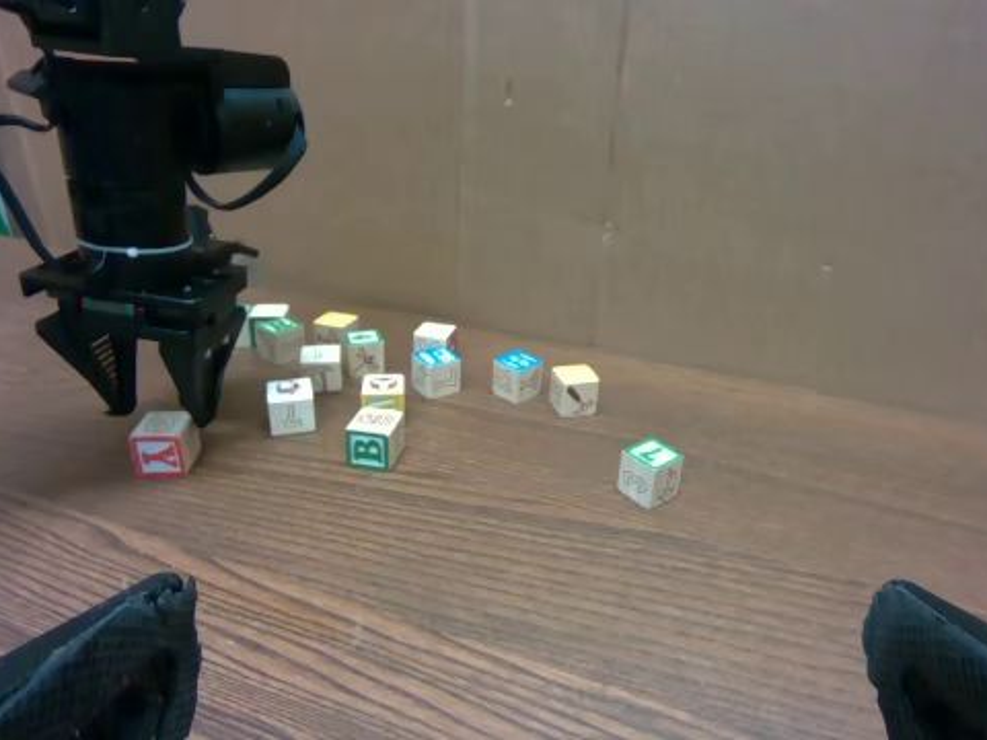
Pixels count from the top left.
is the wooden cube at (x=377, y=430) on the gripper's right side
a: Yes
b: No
b

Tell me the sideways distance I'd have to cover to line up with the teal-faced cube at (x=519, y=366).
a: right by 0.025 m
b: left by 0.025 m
b

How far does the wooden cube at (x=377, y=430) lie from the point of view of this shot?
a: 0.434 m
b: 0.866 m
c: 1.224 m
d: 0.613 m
a

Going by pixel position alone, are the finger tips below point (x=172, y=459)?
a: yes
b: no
a

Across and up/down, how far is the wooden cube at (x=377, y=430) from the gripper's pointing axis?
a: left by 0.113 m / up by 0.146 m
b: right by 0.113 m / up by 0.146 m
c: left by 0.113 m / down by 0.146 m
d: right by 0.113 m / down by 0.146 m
c

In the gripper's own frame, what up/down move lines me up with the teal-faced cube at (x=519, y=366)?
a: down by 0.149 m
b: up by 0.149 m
a

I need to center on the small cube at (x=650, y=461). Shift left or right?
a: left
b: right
b

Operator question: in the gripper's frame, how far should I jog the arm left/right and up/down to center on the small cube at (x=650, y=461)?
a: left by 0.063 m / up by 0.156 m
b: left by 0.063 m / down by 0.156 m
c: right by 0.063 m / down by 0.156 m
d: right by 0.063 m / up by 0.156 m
c

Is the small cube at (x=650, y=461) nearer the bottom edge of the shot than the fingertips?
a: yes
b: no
b

